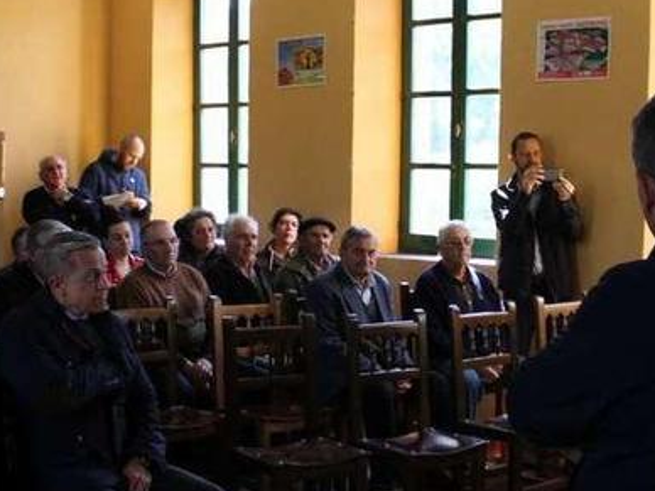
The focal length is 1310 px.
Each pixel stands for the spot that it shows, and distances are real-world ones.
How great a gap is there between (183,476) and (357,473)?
78 cm

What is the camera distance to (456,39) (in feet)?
24.0

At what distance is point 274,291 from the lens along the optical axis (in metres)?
5.95

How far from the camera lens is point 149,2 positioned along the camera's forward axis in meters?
8.98

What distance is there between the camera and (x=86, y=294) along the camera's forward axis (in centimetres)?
366

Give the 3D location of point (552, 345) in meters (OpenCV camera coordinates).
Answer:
(0.29, 0.13, 1.66)

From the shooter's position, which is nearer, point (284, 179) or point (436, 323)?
point (436, 323)

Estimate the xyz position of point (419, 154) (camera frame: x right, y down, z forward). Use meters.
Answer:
(0.54, -0.53, 7.64)

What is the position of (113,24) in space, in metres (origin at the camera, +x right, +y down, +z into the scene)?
(-1.52, -1.57, 9.35)

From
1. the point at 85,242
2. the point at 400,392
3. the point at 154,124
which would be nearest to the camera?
the point at 85,242

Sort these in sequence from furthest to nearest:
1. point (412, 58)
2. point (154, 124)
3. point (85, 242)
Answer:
point (154, 124) > point (412, 58) > point (85, 242)

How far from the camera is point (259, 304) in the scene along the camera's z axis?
5.52 meters

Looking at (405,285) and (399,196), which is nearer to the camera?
(405,285)

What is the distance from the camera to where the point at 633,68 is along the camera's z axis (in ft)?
19.7

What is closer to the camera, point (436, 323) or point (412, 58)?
point (436, 323)

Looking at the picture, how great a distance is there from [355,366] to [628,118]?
7.38ft

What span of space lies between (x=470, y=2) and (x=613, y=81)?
137 cm

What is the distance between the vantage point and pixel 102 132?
30.8 feet

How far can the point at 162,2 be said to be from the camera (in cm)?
899

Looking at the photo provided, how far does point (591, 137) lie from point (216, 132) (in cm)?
353

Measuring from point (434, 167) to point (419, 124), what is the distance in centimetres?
30

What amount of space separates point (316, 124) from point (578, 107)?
1.95 m

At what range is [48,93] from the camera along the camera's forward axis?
9083 millimetres
